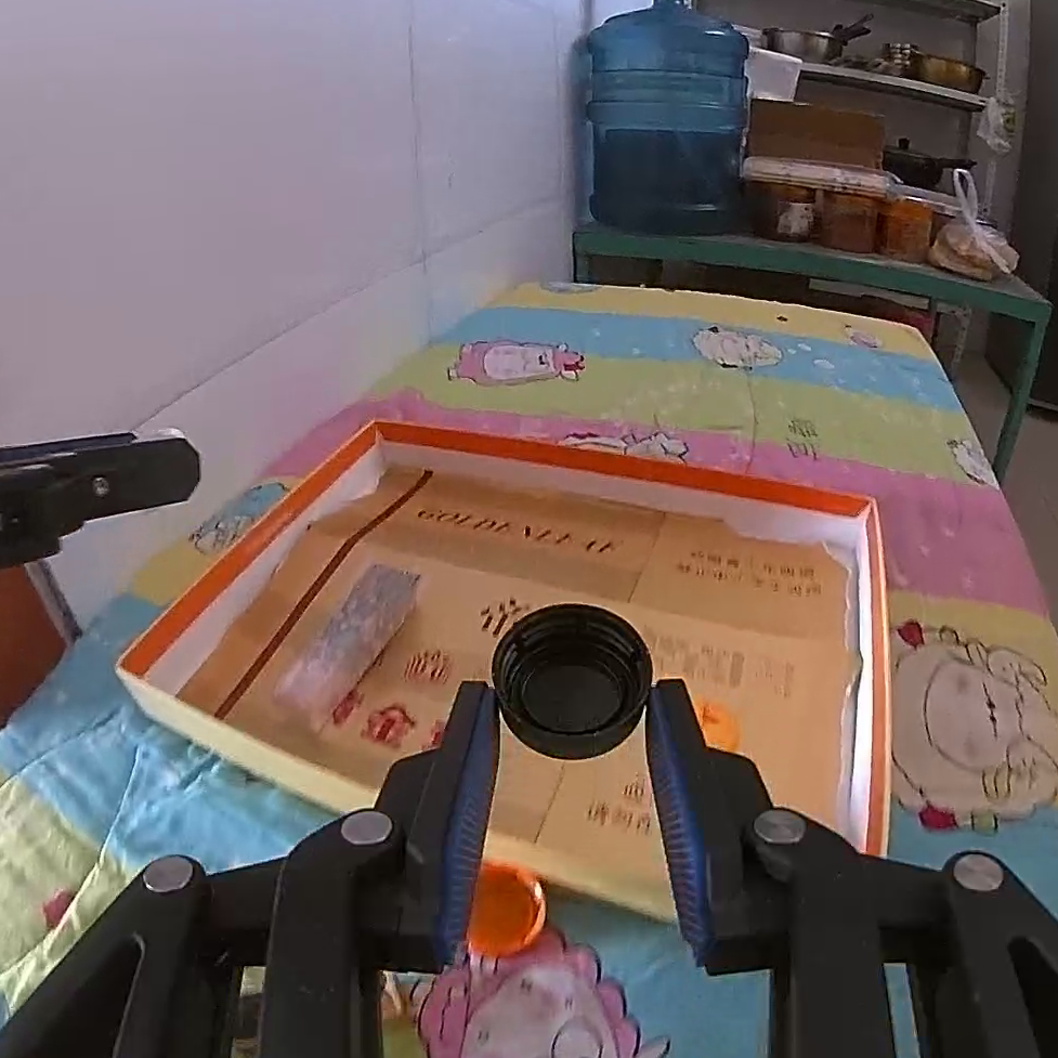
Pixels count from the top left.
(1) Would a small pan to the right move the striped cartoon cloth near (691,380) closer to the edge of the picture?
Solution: No.
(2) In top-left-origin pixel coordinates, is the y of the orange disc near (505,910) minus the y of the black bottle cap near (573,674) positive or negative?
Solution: Positive.
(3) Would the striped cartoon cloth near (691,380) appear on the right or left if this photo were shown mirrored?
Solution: Left.
